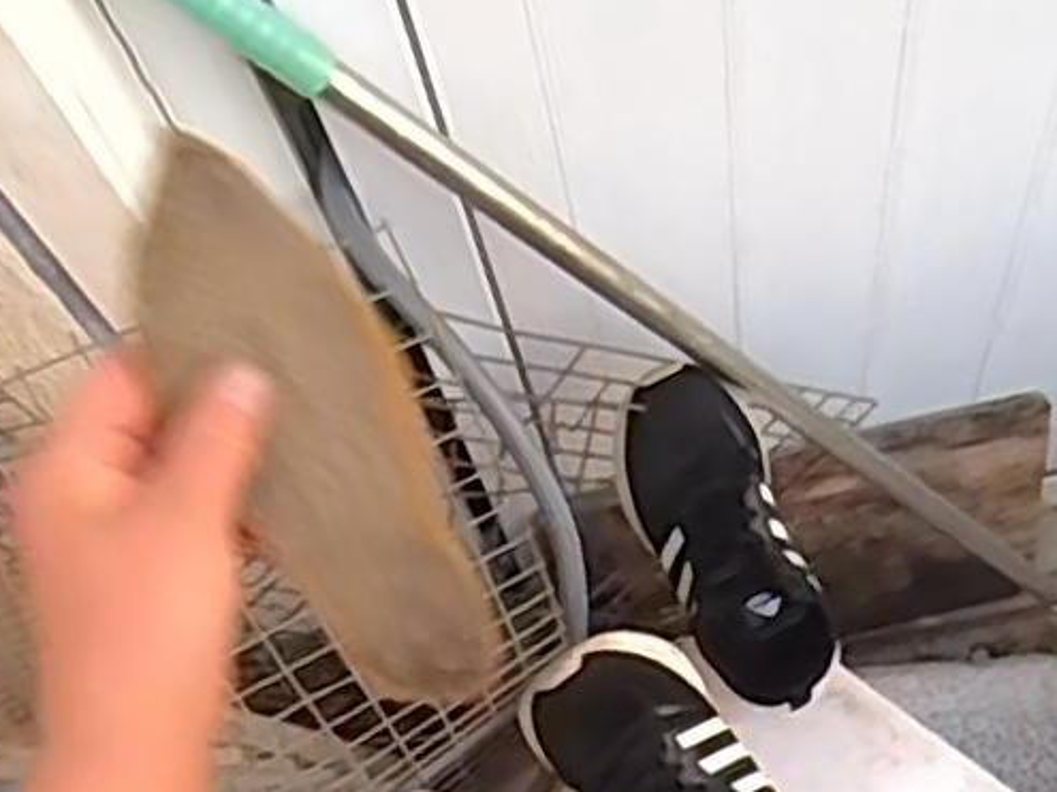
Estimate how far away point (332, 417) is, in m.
0.409
